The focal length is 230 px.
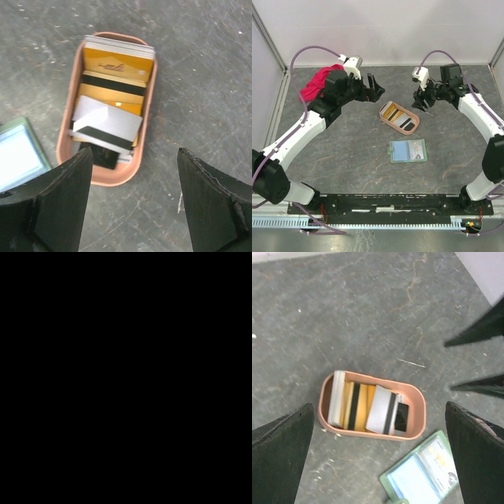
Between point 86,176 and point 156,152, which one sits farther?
point 156,152

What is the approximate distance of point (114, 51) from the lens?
27.3cm

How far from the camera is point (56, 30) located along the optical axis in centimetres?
33.2

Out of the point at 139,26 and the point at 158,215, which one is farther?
the point at 139,26

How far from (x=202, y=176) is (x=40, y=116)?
0.897 feet

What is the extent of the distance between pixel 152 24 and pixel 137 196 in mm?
252

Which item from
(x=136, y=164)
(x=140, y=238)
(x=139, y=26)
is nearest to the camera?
(x=136, y=164)

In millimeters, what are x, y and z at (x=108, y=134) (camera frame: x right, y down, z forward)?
(-23, 12, 303)

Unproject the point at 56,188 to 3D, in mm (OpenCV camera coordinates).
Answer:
(-25, 23, 85)

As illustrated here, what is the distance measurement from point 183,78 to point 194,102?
3.9 cm

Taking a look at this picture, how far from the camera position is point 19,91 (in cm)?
32.2

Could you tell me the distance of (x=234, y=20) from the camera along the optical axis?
0.342 m

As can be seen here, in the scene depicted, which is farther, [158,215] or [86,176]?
[158,215]

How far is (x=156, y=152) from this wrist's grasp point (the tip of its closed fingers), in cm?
17.6

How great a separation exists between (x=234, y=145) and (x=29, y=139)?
289 mm

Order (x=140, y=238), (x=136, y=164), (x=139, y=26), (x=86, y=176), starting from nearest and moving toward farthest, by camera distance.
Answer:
(x=86, y=176) → (x=136, y=164) → (x=140, y=238) → (x=139, y=26)

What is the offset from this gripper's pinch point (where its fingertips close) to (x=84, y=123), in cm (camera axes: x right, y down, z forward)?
(-5.9, -2.0, 15.2)

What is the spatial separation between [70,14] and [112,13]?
0.198 ft

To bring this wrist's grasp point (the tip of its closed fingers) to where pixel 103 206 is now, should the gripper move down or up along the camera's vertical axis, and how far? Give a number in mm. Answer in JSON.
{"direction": "down", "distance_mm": 93}

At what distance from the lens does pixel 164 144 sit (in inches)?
12.64

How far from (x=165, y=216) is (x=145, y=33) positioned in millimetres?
266

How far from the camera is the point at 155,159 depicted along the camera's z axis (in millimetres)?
319

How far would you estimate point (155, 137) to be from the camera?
0.322 m

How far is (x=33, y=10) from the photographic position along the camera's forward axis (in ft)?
1.096

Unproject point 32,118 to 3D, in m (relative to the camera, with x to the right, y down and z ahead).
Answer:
(-0.128, -0.010, 0.320)

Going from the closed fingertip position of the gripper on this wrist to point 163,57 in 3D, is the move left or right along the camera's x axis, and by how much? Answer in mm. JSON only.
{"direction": "right", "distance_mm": 50}

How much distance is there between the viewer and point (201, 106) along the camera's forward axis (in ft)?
1.075
